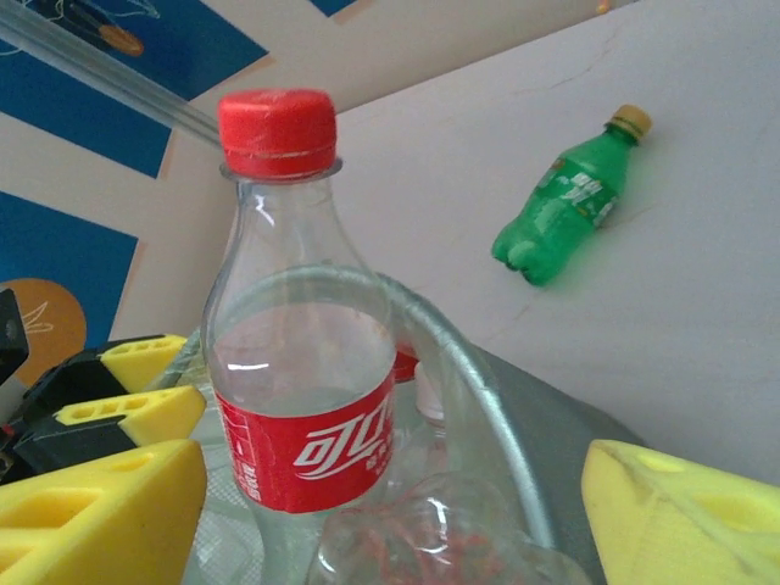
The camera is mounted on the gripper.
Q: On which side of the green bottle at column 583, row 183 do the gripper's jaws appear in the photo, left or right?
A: left
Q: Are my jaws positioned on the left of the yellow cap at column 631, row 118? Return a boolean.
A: true
